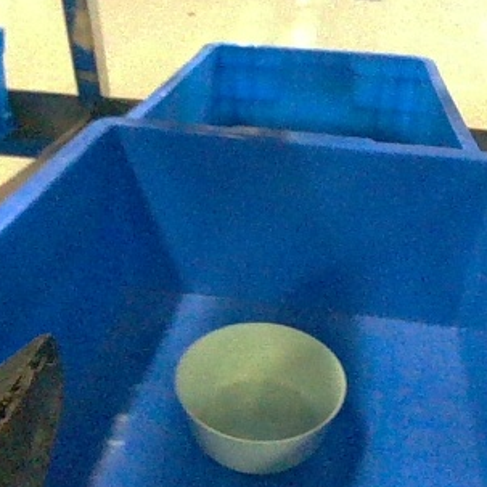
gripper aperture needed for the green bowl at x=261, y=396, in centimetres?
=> about 11.8 centimetres
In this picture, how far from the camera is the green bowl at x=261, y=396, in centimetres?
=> about 49.9 centimetres
